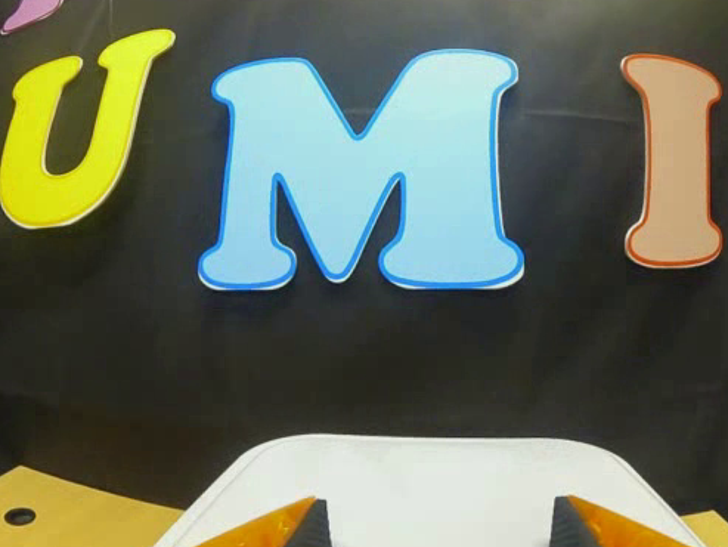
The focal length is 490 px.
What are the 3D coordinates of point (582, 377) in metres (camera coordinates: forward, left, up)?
(0.484, -0.249, -0.135)

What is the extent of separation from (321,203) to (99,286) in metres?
0.315

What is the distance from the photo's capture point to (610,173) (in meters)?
0.458

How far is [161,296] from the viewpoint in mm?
522

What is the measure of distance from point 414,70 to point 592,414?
49.7 centimetres

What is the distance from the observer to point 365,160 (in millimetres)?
470

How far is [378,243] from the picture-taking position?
47.4 centimetres

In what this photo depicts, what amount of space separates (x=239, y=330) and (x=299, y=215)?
157 mm

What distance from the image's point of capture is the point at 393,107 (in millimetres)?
468

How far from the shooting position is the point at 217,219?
0.506 m

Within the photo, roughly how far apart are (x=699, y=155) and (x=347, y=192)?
0.424m

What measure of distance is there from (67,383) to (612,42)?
87.2 cm

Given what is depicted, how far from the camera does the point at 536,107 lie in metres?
0.461

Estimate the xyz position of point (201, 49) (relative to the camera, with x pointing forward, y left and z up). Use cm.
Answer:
(51.8, 22.0, 32.6)

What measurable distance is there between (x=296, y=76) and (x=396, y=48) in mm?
118

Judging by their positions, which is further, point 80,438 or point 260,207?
point 80,438

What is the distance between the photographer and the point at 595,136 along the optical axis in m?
0.456

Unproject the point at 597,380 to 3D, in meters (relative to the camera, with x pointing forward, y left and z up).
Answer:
(0.485, -0.270, -0.140)

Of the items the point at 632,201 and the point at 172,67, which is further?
the point at 172,67

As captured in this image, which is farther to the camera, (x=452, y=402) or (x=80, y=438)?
(x=80, y=438)

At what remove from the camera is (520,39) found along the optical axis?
46.5 centimetres
